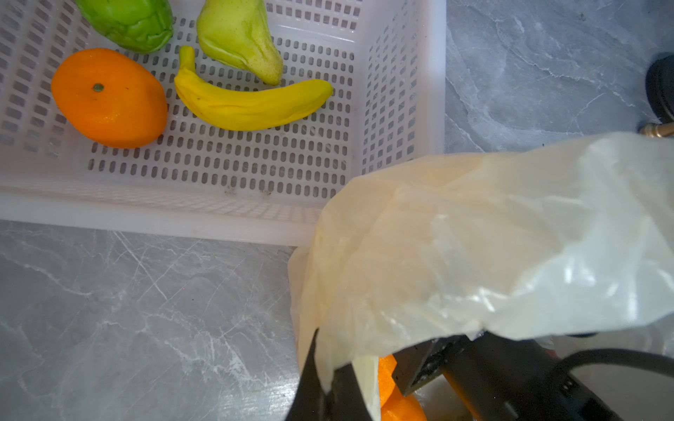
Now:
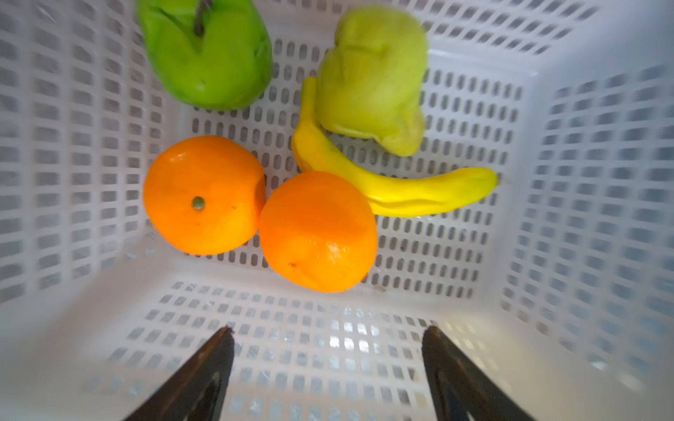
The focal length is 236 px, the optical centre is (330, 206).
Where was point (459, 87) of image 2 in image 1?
[311, 51]
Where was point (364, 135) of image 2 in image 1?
[233, 58]
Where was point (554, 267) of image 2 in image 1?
[376, 143]
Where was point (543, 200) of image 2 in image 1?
[369, 109]
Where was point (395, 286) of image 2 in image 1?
[279, 191]
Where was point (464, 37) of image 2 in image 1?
[305, 16]
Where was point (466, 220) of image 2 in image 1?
[329, 137]
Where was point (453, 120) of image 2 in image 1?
[310, 70]
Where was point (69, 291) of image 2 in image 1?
out of view
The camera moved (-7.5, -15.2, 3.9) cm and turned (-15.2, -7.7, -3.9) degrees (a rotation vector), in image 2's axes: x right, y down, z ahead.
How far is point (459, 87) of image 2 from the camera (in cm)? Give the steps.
Same point in image 1: (311, 51)
Lens distortion: small, but non-square pixels can throw off triangulation
Estimated depth ≈ 18.6 cm
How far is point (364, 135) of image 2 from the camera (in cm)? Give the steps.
Same point in image 1: (233, 58)
Lens distortion: small, but non-square pixels can throw off triangulation
Estimated depth ≈ 15.5 cm
